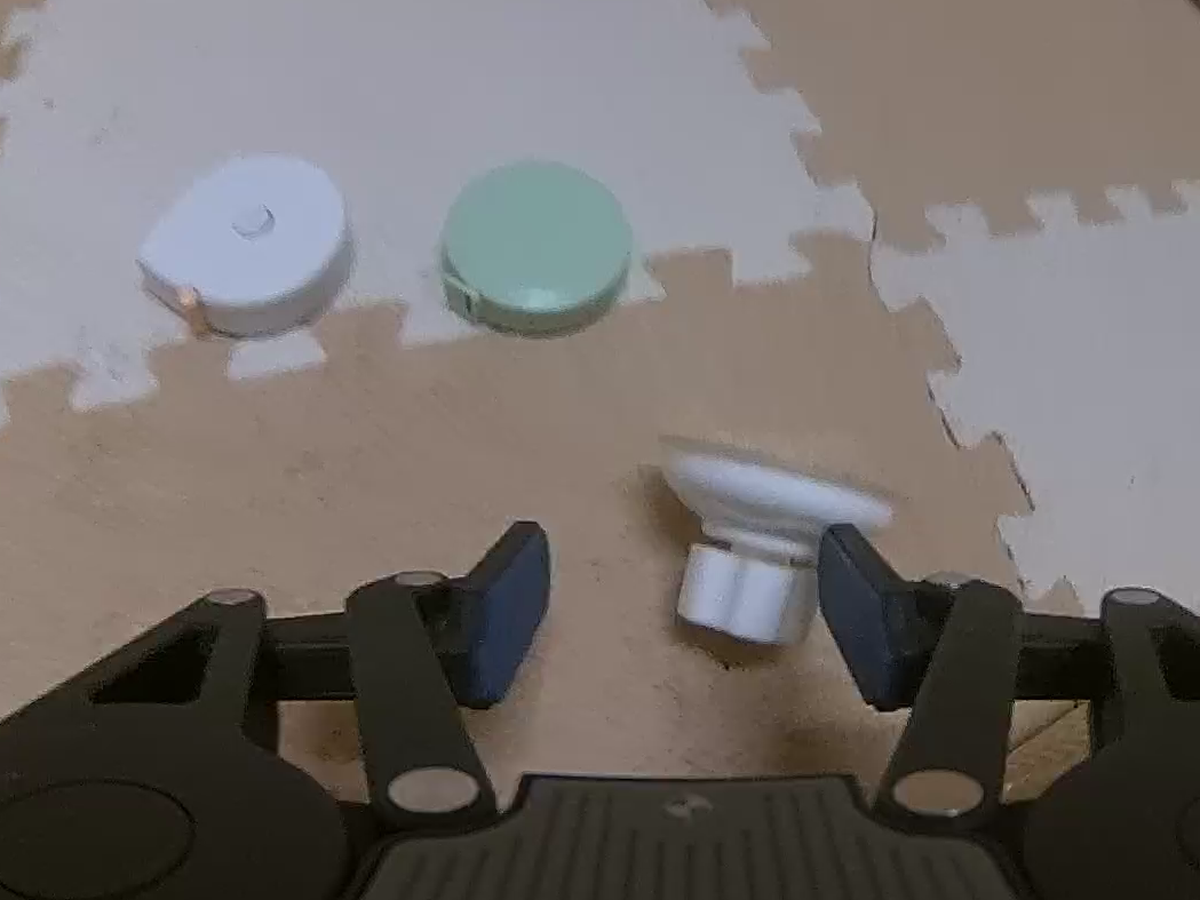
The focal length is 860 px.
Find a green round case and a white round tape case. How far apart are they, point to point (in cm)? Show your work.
Green round case: pixel (537, 248), depth ≈ 22.1 cm
White round tape case: pixel (248, 260), depth ≈ 19.8 cm
Offset across the image ≈ 7.3 cm
Depth offset = 22.1 - 19.8 = 2.3 cm
Straight-line distance = √(offset across the image² + depth offset²) = √(7.3² + 2.3²) = 7.7 cm
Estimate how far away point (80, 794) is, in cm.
4.9
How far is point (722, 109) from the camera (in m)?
0.29
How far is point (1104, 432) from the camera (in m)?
0.24
